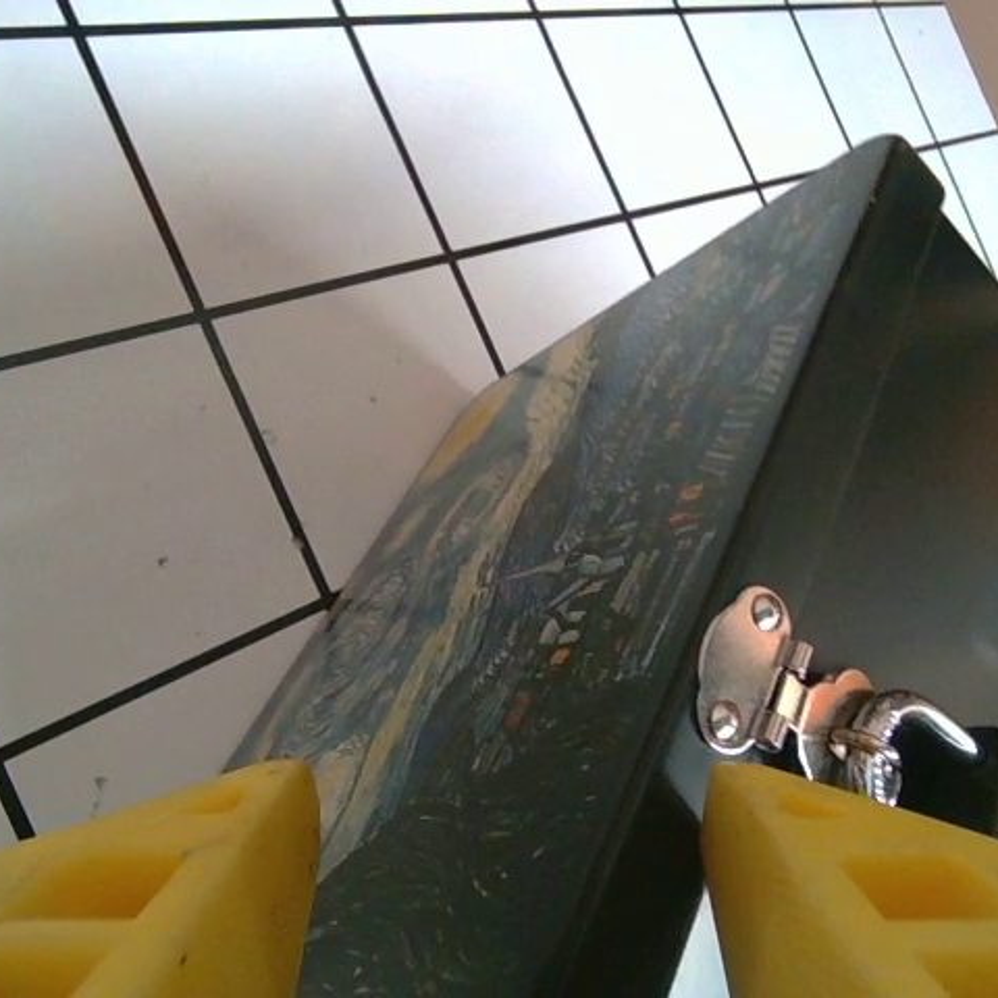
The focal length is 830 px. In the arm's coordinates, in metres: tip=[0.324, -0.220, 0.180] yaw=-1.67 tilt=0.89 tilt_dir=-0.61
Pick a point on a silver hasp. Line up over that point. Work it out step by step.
Silver hasp: at (757, 674)
Spot straight below the gripper: (198, 767)
Error right in the picture ≈ 0.038 m
Error up in the picture ≈ 0.016 m
Picture right, in the arm's axes = (cos(yaw), sin(yaw)) = (cos(-1.67), sin(-1.67)) = (-0.099, -0.995)
Picture up, in the arm's axes = (-sin(yaw), cos(yaw)) = (0.995, -0.099)
Move = error right * picture right + error up * picture up = 0.038 * (-0.099, -0.995) + 0.016 * (0.995, -0.099) = (0.012, -0.039) m
Target = tip + move = (0.324, -0.220) + (0.012, -0.039) = (0.336, -0.259) m
Length of the move = sqrt(0.012^2 + (-0.039)^2) = 0.041 m
Lined up before moving (within 0.02 m)? 0.041 >= 0.02, so no
